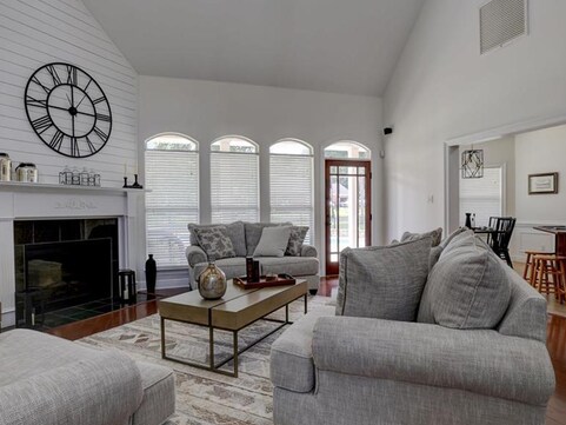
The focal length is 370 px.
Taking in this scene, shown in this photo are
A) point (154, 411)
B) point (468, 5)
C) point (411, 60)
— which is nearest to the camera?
point (154, 411)

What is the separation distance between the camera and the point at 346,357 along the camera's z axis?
5.24ft

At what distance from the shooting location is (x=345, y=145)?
669 centimetres

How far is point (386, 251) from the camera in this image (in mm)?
1875

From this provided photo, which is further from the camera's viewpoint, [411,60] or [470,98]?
[411,60]

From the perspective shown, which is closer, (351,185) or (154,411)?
(154,411)

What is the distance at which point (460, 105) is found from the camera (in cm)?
515

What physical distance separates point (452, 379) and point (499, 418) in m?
0.23

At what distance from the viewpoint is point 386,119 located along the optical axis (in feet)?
22.1

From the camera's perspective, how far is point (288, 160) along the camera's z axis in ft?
20.5

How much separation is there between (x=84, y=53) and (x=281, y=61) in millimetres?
2842

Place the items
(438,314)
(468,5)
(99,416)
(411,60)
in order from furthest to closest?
1. (411,60)
2. (468,5)
3. (438,314)
4. (99,416)

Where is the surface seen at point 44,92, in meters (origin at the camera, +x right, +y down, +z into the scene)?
(-2.75, -1.38, 4.07)

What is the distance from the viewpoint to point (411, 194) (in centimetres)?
612

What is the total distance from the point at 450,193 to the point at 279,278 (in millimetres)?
3159

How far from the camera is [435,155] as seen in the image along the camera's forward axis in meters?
5.59

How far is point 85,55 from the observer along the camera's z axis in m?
4.61

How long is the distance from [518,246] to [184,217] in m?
7.06

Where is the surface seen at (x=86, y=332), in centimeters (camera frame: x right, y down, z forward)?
(-189, 115, 341)

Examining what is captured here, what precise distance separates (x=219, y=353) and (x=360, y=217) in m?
4.42

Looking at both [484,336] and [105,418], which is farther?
[484,336]

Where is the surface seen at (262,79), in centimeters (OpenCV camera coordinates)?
(-34, -218, 600)

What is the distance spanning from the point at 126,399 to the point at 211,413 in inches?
38.2
